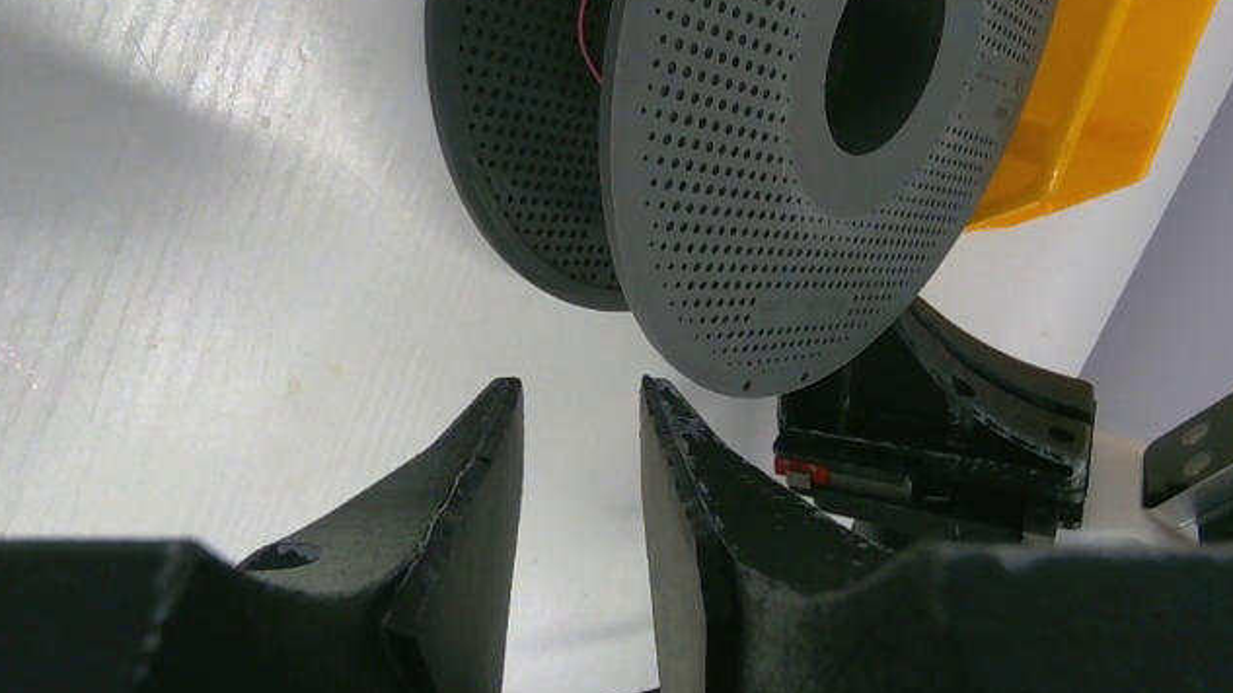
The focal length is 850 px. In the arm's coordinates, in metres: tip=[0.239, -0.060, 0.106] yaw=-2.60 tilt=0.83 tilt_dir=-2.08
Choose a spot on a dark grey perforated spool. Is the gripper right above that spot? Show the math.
Dark grey perforated spool: at (793, 176)
Spot straight below the gripper: (338, 237)
Offset right in the picture ≈ 0.087 m
Offset up in the picture ≈ 0.013 m
Picture right, in the arm's axes = (cos(yaw), sin(yaw)) = (cos(-2.60), sin(-2.60)) = (-0.857, -0.516)
Picture up, in the arm's axes = (-sin(yaw), cos(yaw)) = (0.516, -0.857)
Move = offset right × picture right + offset up × picture up = 0.087 × (-0.857, -0.516) + 0.013 × (0.516, -0.857) = (-0.068, -0.056) m
Target = tip + move = (0.239, -0.060) + (-0.068, -0.056) = (0.171, -0.116) m
Length of the move = √((-0.068)² + (-0.056)²) = 0.088 m
Lined up (within 0.02 m)? 0.088 ≥ 0.02, so no
